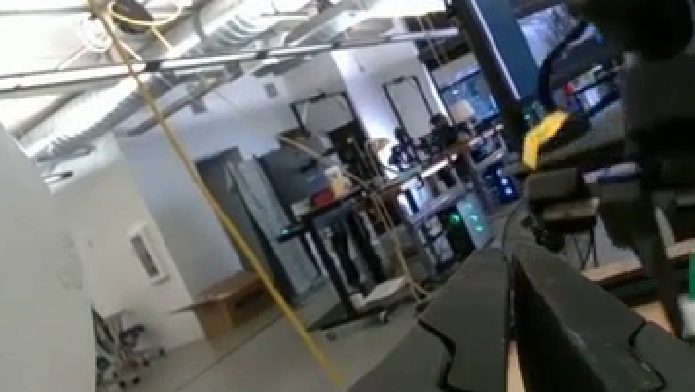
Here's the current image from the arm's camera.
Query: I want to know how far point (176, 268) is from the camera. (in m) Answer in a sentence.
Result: Point (176, 268) is at a depth of 6.650 m.
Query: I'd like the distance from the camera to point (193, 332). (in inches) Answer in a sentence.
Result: Measured from the camera, point (193, 332) is 264.8 in away.
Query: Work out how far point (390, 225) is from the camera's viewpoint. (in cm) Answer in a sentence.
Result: From where the picture was taken, point (390, 225) is about 521.0 cm away.
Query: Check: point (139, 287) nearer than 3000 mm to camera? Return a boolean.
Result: false
